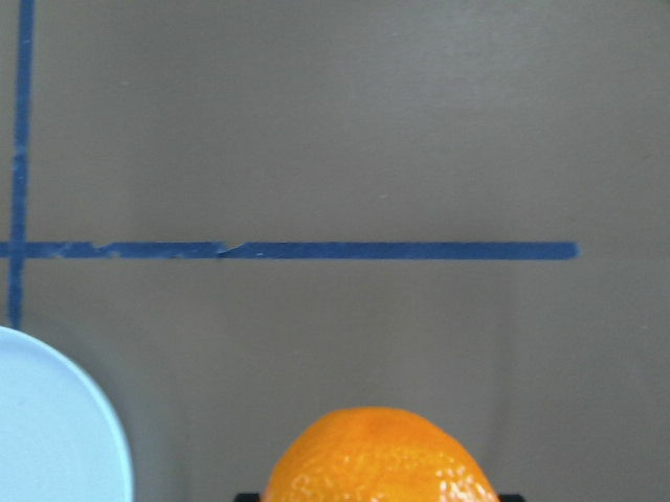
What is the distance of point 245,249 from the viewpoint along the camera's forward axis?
281 mm

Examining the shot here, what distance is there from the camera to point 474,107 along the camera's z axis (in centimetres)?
27.7

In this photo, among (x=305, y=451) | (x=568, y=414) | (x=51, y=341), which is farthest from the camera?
(x=51, y=341)

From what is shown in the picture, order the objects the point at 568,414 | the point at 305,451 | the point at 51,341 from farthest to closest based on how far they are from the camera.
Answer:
the point at 51,341 → the point at 568,414 → the point at 305,451

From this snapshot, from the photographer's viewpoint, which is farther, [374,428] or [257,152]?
[257,152]

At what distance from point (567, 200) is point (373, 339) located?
0.436ft

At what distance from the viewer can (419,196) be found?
275 mm

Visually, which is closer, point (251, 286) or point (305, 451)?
point (305, 451)

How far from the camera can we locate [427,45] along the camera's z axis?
281mm

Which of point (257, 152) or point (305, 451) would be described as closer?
point (305, 451)

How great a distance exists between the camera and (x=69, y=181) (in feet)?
0.959

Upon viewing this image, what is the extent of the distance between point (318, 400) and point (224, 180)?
0.452 feet

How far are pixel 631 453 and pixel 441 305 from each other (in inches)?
4.97

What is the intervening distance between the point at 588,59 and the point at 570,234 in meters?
0.101

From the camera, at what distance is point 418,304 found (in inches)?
10.66

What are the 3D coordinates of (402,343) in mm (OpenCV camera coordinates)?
(37, 53, 270)

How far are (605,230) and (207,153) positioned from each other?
230 mm

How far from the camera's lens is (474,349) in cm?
26.7

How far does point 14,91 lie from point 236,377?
8.84 inches

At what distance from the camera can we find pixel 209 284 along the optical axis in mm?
281

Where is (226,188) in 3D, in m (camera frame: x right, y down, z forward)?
(-0.064, -0.036, 0.284)

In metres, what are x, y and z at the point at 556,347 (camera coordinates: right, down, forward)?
(0.120, 0.054, 0.263)

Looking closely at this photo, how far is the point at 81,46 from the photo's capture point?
0.298 m
